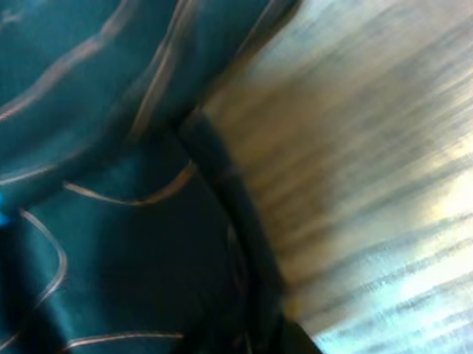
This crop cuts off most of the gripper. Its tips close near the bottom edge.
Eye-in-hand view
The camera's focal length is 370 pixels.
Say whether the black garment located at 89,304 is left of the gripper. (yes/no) yes
